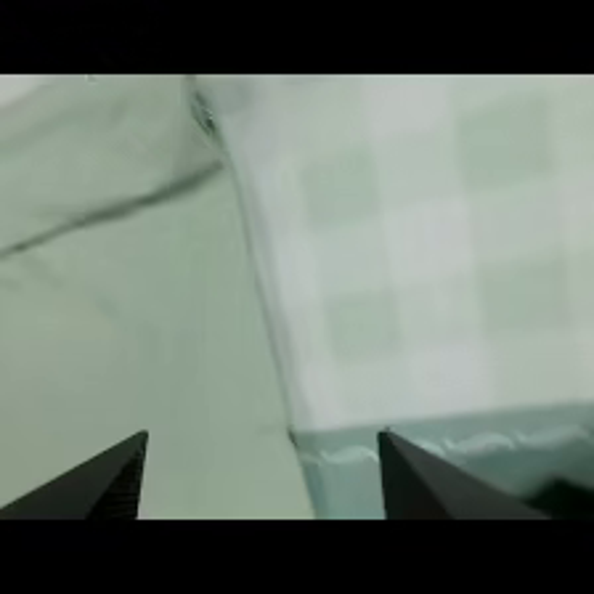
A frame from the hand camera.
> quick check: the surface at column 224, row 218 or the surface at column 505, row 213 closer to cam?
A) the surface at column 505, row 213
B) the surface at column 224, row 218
A
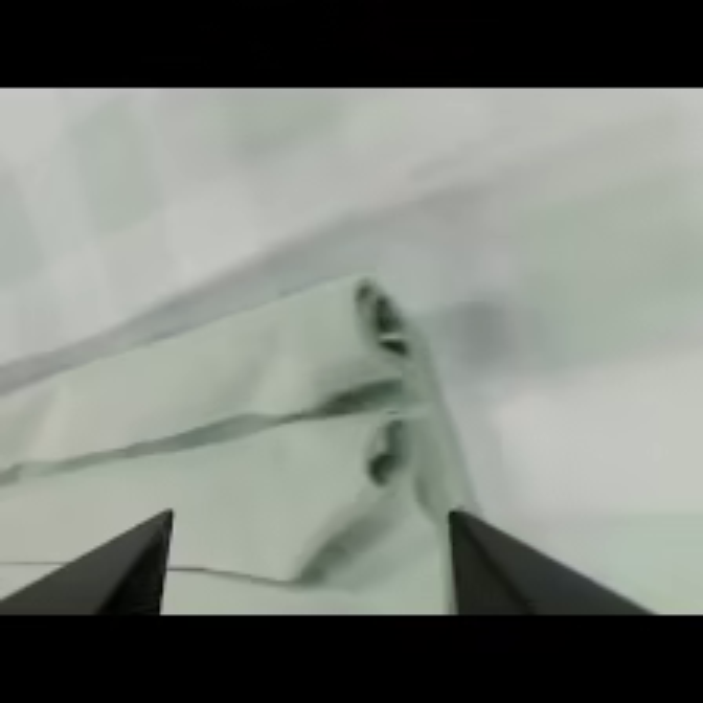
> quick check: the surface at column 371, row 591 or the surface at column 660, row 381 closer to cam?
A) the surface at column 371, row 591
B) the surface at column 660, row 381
B
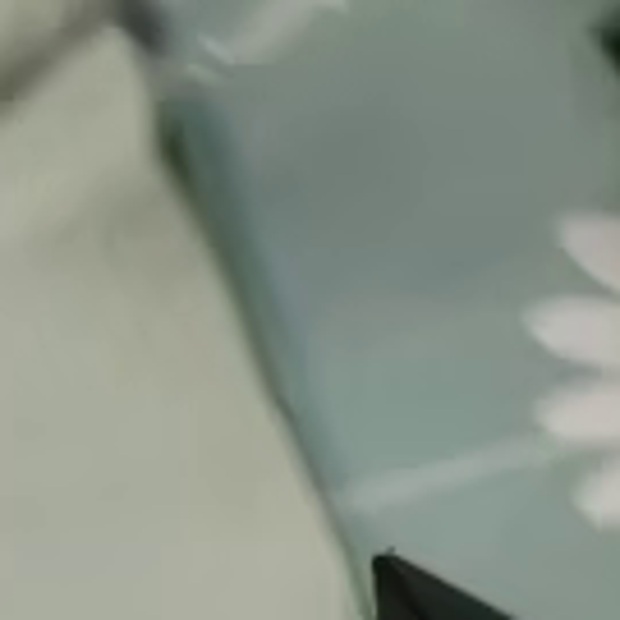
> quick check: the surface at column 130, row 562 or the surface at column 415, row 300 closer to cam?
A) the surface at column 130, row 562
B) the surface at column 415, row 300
B
